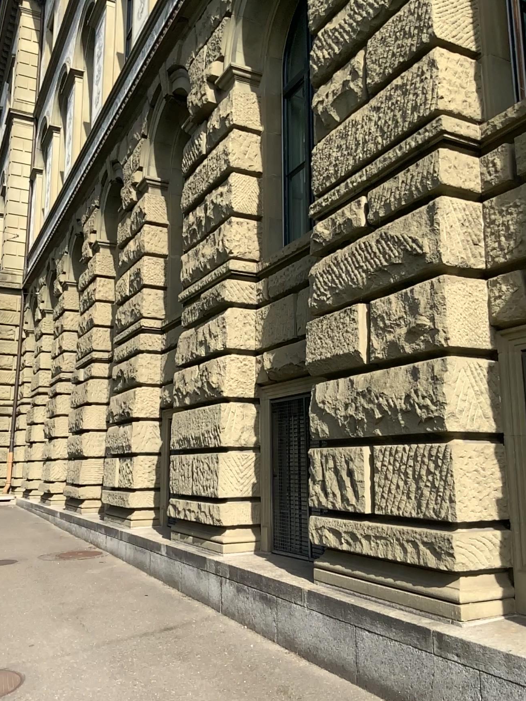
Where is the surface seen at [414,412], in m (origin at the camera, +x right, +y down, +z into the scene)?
(0.94, 0.38, 3.99)

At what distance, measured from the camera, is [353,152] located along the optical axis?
16.0ft

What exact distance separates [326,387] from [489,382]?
1.29 metres

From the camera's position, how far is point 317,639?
14.6 ft

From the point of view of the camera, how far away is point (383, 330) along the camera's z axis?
4.36m

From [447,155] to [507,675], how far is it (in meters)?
3.02

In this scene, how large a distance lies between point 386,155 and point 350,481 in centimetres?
233

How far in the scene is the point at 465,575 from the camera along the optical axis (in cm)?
363

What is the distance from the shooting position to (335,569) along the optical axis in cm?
462

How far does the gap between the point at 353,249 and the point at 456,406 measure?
1.52 m

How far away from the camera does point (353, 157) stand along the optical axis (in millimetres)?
4877

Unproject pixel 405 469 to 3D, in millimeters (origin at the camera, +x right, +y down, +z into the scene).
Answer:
(898, 753, 4073)

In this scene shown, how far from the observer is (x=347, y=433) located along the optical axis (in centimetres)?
460

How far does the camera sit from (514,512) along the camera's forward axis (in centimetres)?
382

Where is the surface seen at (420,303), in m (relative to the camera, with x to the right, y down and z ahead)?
(1.00, -0.30, 4.09)

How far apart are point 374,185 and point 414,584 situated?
2.71m

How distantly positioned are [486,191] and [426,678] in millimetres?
2867

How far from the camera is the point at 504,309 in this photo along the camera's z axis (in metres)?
3.93
